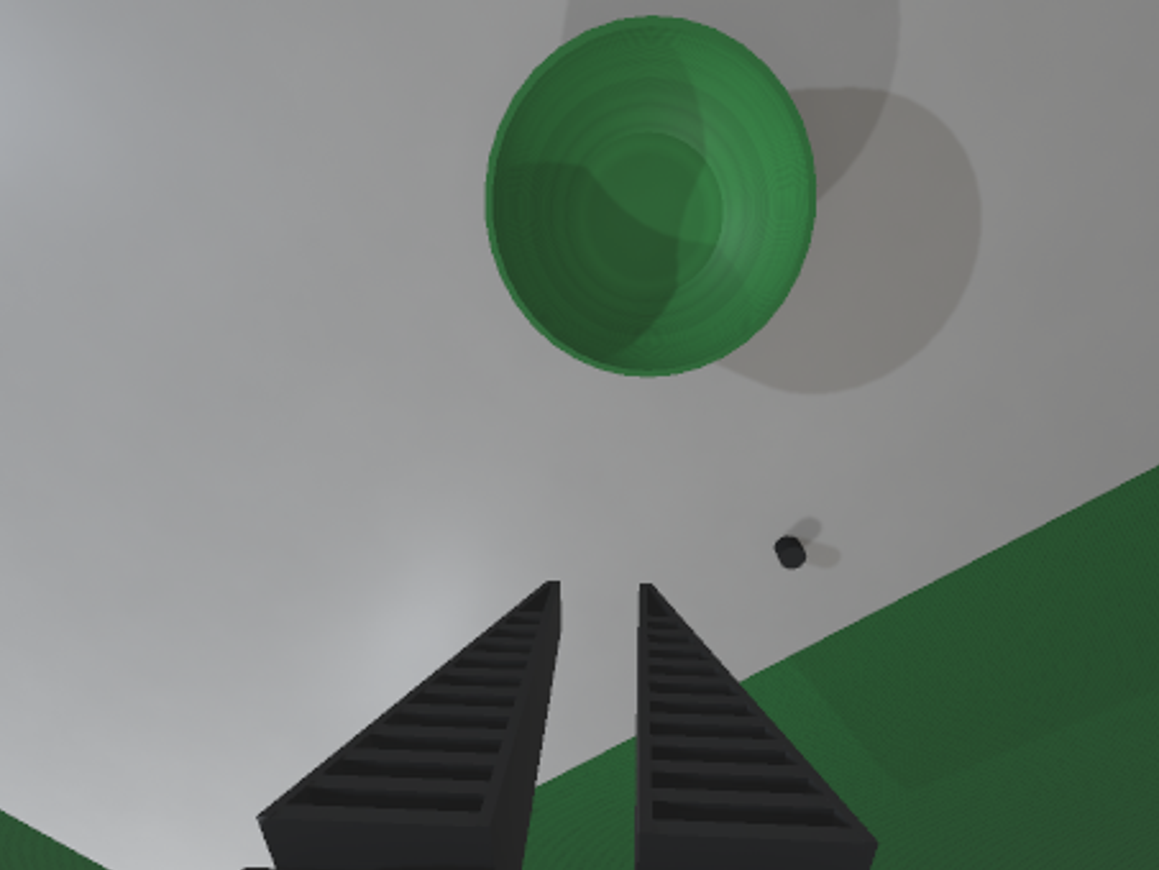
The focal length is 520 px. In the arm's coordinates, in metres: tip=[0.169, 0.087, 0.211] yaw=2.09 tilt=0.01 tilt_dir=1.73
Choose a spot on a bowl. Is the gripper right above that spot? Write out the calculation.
Bowl: at (651, 195)
Where the gripper would land: (617, 415)
Offset right in the image ~ 0.015 m
Offset up in the image ~ 0.107 m
Image right, in the arm's axes = (cos(yaw), sin(yaw)) = (cos(2.09), sin(2.09)) = (-0.496, 0.868)
Image up, in the arm's axes = (-sin(yaw), cos(yaw)) = (-0.868, -0.496)
Move = offset right * image right + offset up * image up = 0.015 * (-0.496, 0.868) + 0.107 * (-0.868, -0.496) = (-0.100, -0.040) m
New position = tip + move = (0.169, 0.087) + (-0.100, -0.040) = (0.069, 0.047) m
Distance to move = sqrt((-0.100)**2 + (-0.040)**2) = 0.108 m
Lined up (within 0.02 m)? 0.108 >= 0.02, so no
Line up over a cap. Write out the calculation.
Cap: at (789, 551)
Where the gripper would land: (617, 415)
Offset right in the image ~ 0.099 m
Offset up in the image ~ -0.076 m
Image right, in the arm's axes = (cos(yaw), sin(yaw)) = (cos(2.09), sin(2.09)) = (-0.496, 0.868)
Image up, in the arm's axes = (-sin(yaw), cos(yaw)) = (-0.868, -0.496)
Move = offset right * image right + offset up * image up = 0.099 * (-0.496, 0.868) + (-0.076) * (-0.868, -0.496) = (0.017, 0.124) m
New position = tip + move = (0.169, 0.087) + (0.017, 0.124) = (0.186, 0.211) m
Distance to move = sqrt(0.017**2 + 0.124**2) = 0.125 m
Lined up before moving (within 0.02 m)? 0.125 >= 0.02, so no
